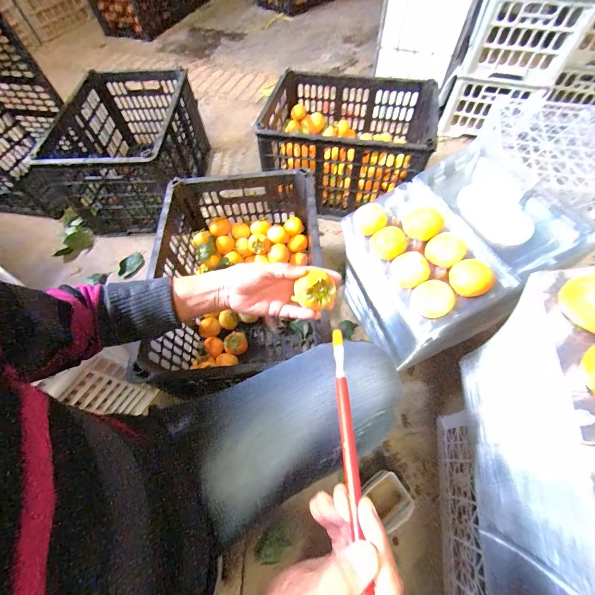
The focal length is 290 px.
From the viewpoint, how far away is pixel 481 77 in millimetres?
971

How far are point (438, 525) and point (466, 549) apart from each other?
0.06 m

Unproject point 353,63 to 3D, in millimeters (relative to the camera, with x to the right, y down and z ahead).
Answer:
(286, -1186, 1457)

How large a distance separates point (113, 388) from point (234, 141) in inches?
41.88

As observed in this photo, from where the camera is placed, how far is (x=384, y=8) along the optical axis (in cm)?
94.8

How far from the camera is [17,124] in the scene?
1035 millimetres

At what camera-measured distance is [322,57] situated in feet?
4.77

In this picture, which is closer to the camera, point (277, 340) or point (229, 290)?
point (229, 290)

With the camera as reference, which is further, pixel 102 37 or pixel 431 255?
pixel 102 37

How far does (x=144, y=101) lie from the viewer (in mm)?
1039

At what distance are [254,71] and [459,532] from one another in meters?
1.88

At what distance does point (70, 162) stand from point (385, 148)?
81.4cm

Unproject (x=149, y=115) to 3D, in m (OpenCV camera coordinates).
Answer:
(-0.556, -0.687, 1.083)

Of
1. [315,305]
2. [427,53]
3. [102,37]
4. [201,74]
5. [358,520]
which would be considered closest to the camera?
[358,520]

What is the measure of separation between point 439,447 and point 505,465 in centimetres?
24.5

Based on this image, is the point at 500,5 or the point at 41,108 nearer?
the point at 500,5

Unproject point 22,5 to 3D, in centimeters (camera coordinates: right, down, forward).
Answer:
(-145.7, -154.8, 152.4)

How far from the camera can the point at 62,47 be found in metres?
1.66

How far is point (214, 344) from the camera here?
727 mm

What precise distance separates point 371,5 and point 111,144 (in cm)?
171.4

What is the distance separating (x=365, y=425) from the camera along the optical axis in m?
0.36

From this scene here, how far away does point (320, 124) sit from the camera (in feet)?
3.27

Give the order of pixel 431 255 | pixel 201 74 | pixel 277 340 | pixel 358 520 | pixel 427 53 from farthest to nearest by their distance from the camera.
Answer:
pixel 201 74 → pixel 427 53 → pixel 277 340 → pixel 431 255 → pixel 358 520
